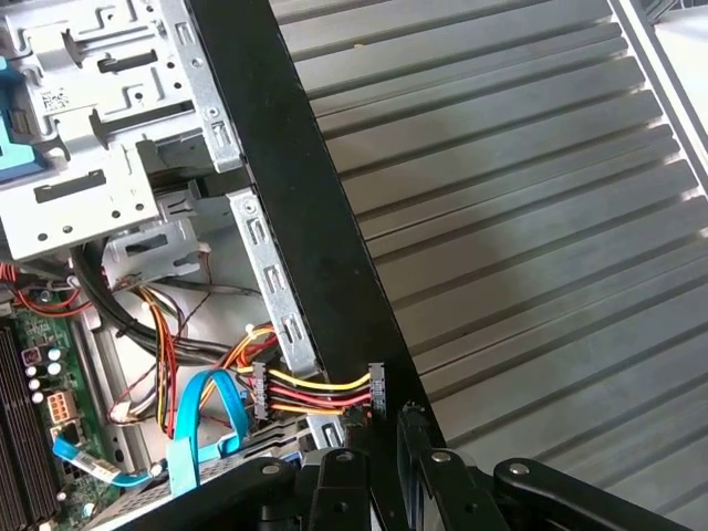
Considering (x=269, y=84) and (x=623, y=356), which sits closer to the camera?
(x=269, y=84)

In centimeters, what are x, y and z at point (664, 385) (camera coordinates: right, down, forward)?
(27.7, 10.2, 38.5)

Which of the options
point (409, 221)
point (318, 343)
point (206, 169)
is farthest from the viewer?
point (409, 221)

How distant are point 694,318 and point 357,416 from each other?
1.285 feet

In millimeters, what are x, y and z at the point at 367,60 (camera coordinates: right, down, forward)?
(13, -196, 404)

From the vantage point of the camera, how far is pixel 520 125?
0.414m

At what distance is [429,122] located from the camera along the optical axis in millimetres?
401

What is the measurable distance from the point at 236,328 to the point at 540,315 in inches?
10.16

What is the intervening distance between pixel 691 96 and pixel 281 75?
464 mm

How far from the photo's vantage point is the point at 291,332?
7.13 inches

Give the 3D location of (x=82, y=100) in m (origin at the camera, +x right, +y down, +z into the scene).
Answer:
(-0.121, -0.076, 0.193)

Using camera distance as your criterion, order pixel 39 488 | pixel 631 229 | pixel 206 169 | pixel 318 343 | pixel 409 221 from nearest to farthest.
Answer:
1. pixel 318 343
2. pixel 206 169
3. pixel 39 488
4. pixel 409 221
5. pixel 631 229

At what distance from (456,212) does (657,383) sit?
23.5cm

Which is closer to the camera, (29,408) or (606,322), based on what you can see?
(29,408)

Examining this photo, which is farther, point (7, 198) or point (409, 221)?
point (409, 221)

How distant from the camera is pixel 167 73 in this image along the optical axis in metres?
0.203

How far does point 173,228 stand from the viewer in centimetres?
29.1

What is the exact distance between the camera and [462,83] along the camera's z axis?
413mm

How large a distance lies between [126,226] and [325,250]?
87mm

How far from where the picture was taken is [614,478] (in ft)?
1.194

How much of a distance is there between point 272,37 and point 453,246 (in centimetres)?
23.7

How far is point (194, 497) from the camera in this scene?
0.091 m

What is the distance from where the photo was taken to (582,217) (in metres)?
0.405
